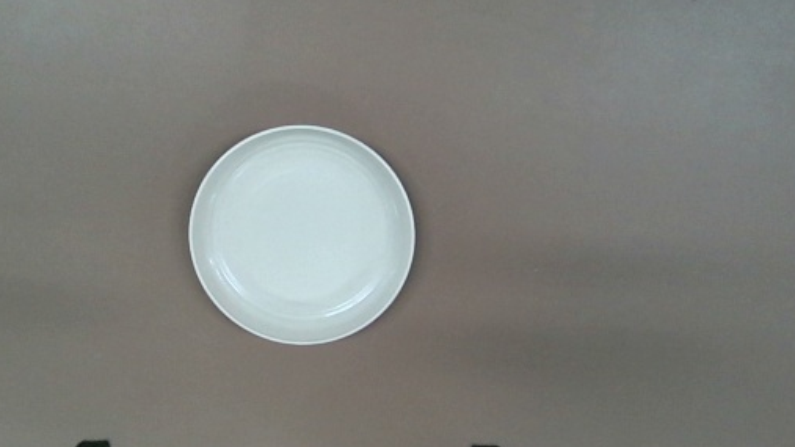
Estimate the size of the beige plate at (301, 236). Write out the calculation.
Actual span ≈ 20.2 cm
Edges: (188, 235), (416, 235)
Span in the image = 416 - 188 = 228 px
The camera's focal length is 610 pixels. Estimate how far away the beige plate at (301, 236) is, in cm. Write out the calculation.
Depth = focal length · actual span / span in the image = 610 · 20.2 / 228 = 54.0 cm
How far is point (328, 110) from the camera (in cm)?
53.4
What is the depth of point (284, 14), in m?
0.52
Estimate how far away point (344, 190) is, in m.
0.55
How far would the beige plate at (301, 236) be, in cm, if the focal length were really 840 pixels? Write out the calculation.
Depth = focal length · actual span / span in the image = 840 · 20.2 / 228 = 74.4 cm
